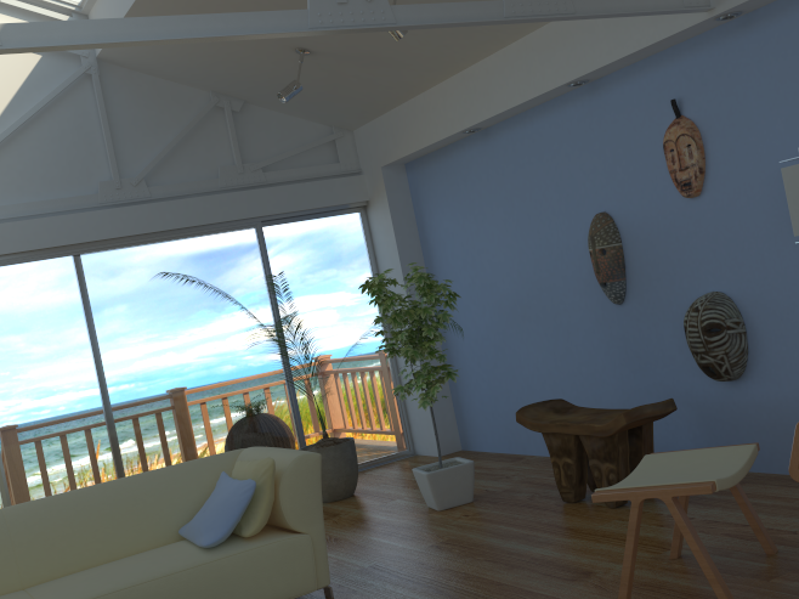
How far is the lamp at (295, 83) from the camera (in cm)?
680.6
